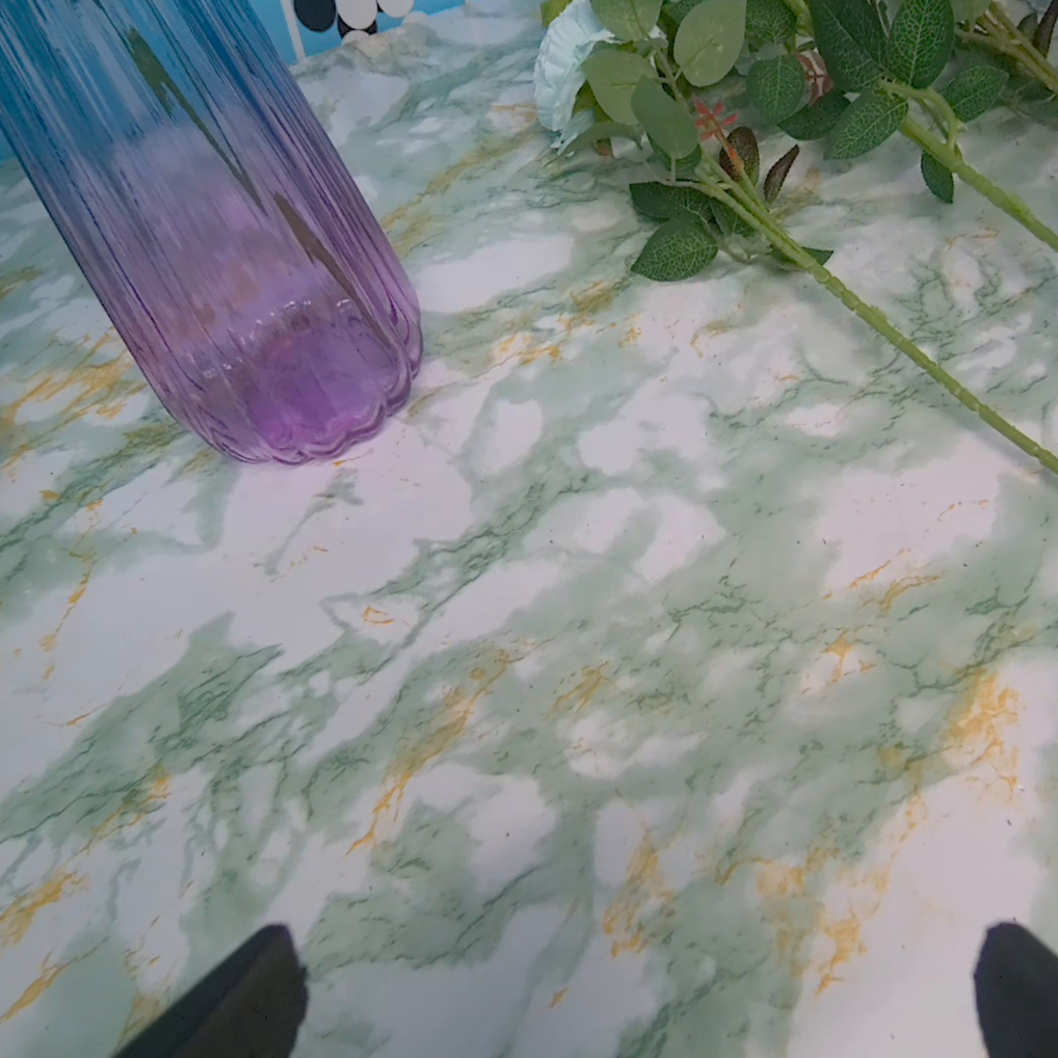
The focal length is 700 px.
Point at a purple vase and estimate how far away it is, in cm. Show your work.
Position in the image: (165, 134)
Edge pixels: (72, 251), (311, 112)
Size in pixels = √((311 − 72)² + (251 − 112)²) = 276 px
True size ≈ 8.7 cm
Distance from the camera = focal length × true size / size in pixels = 700 × 8.7 / 276 = 22.1 cm
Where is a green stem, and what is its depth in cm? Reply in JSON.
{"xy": [719, 186], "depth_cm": 33.8}
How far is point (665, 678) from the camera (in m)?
0.24
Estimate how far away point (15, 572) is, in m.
0.27
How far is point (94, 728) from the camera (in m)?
0.24
